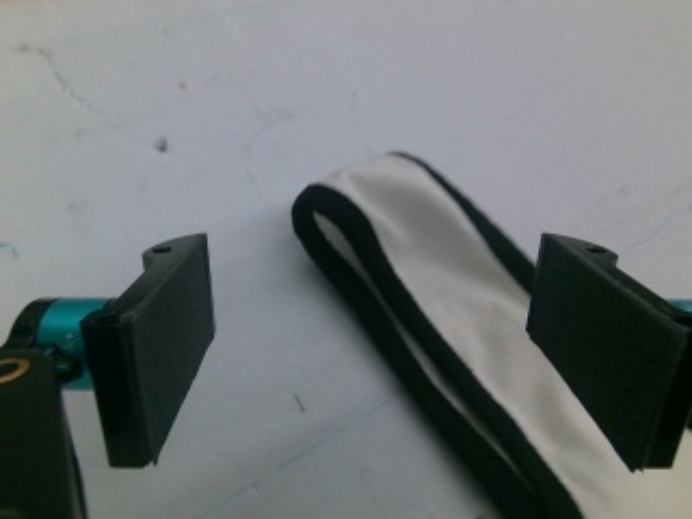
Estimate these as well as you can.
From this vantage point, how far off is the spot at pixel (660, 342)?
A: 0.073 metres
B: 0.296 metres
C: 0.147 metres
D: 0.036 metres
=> A
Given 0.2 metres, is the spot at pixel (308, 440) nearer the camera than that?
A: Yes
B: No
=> A
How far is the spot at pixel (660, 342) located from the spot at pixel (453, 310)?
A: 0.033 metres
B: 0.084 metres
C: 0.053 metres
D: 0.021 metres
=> B
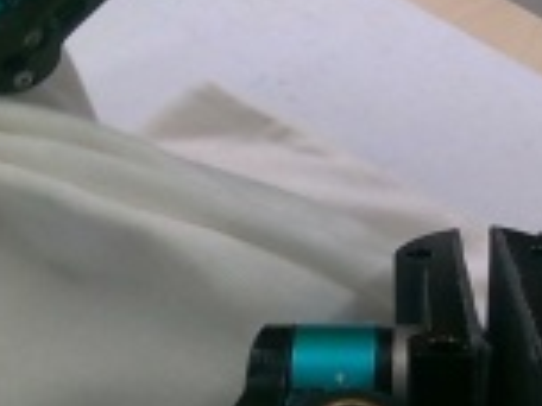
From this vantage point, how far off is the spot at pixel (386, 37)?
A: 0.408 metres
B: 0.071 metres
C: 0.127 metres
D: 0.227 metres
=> A
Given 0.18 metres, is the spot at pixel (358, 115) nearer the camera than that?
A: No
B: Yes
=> A
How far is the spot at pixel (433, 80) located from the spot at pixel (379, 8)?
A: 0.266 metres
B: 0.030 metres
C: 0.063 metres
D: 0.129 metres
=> C
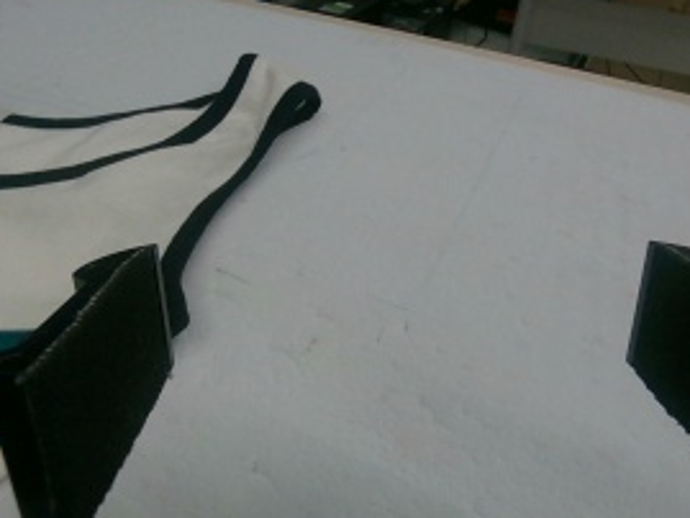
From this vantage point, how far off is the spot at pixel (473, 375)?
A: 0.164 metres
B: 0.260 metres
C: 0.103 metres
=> A
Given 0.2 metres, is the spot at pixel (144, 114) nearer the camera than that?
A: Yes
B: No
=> B
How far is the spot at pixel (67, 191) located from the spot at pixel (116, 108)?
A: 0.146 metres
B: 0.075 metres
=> B
